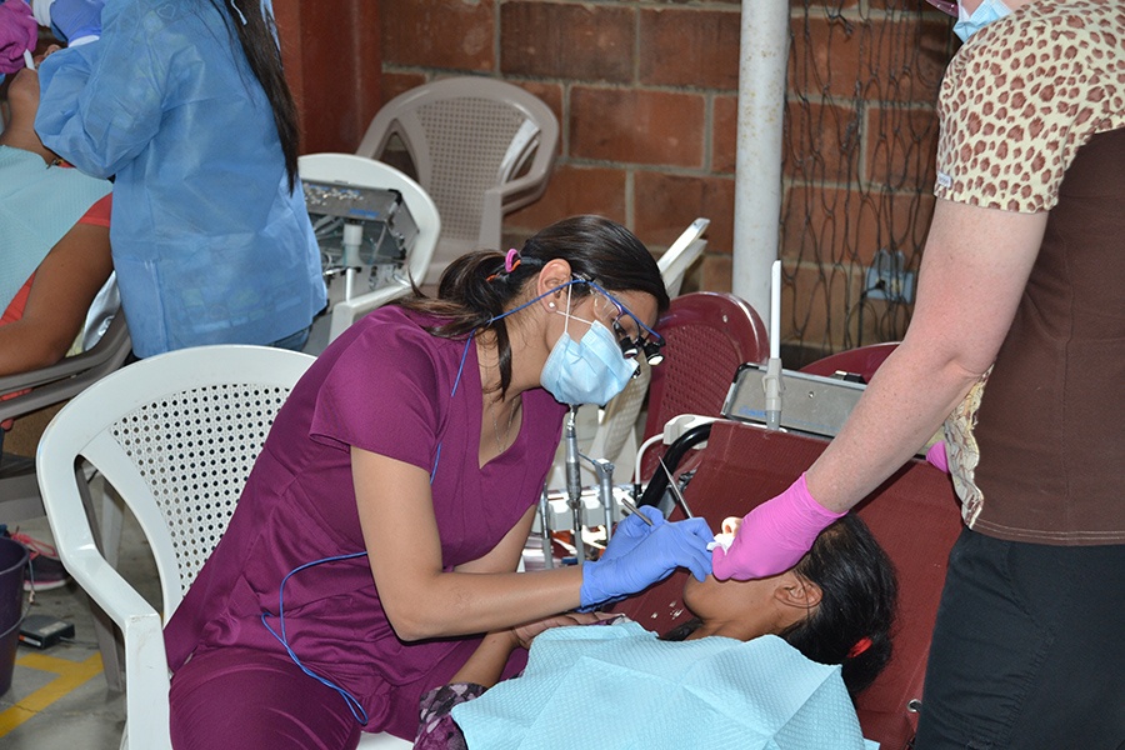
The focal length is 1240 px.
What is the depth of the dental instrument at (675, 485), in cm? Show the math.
Endpoints: (660, 458), (689, 517)
True span ~ 9.2 cm
Span in the image = sqrt((689 - 660)**2 + (517 - 458)**2) = 66 px
Distance from the camera = focal length * true span / span in the image = 1240 * 9.2 / 66 = 172.8 cm
